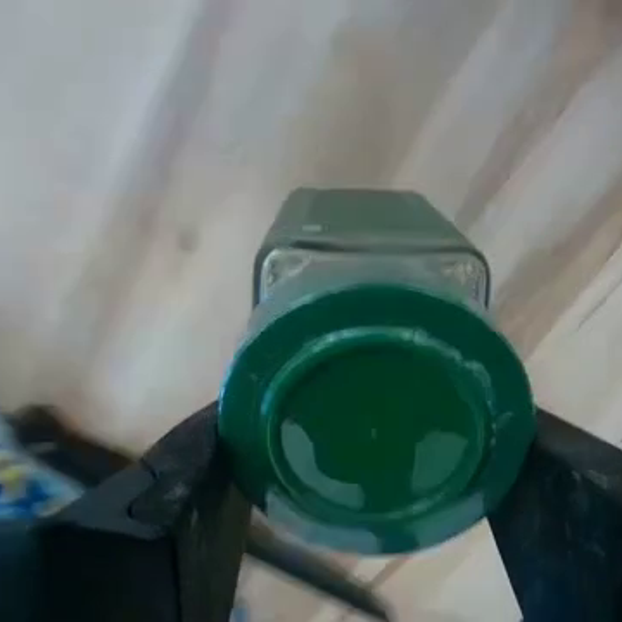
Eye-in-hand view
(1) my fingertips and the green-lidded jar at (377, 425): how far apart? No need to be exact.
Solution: 34 mm.
